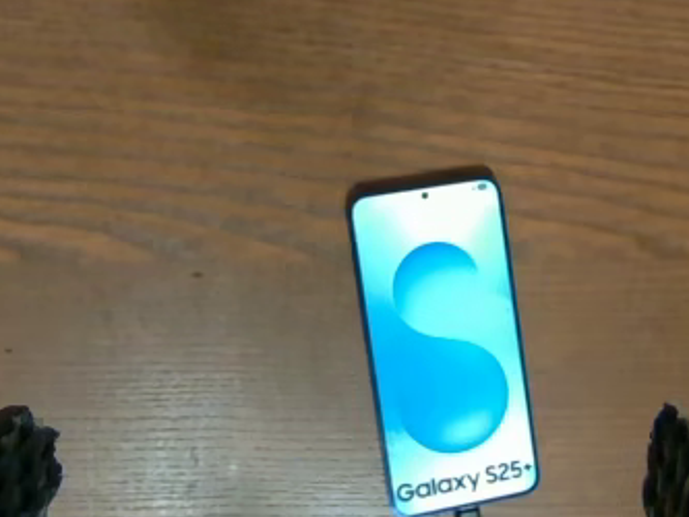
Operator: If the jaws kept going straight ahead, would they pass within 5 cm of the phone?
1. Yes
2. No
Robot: 2.
